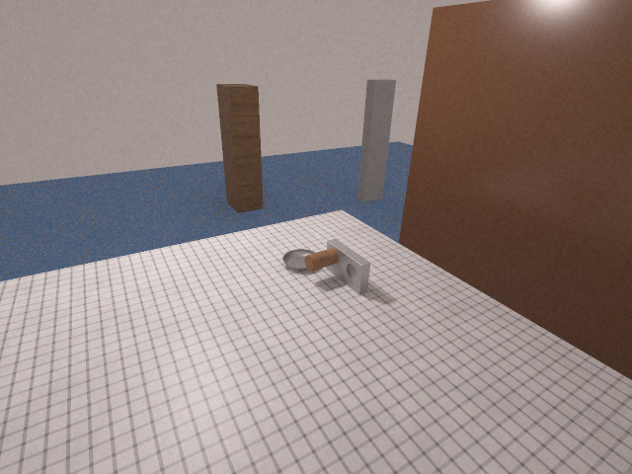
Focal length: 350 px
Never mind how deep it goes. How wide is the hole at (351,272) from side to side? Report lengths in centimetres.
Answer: 3.3
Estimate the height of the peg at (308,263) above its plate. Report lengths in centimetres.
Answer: 6.0
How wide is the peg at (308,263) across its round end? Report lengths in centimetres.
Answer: 3.3
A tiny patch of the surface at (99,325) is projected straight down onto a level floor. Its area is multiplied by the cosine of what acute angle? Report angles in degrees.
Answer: 0
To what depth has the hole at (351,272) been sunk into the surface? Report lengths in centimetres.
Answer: 0.6
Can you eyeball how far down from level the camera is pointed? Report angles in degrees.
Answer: 26
